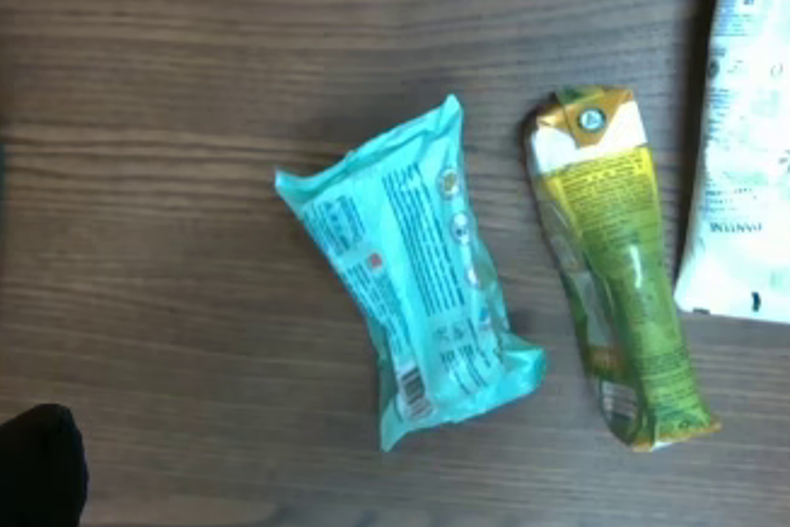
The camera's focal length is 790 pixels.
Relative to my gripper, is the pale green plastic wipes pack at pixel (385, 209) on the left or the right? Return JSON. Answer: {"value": "left"}
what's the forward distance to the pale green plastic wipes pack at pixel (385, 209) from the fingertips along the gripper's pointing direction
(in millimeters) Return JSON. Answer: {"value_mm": 207}
